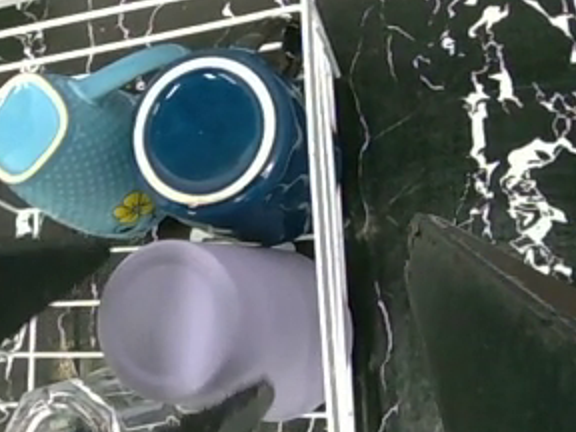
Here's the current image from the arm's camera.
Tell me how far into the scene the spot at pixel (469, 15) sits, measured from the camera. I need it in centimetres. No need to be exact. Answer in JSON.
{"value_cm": 43}
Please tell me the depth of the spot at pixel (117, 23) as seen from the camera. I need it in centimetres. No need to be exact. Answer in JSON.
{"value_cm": 50}
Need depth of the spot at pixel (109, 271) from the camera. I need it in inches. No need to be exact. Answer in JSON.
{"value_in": 19}
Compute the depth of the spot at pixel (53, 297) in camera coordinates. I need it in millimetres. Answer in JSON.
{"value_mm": 313}
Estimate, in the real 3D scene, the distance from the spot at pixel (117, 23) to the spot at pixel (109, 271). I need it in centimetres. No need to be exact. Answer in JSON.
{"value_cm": 16}
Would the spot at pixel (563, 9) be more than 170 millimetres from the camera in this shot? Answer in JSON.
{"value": true}
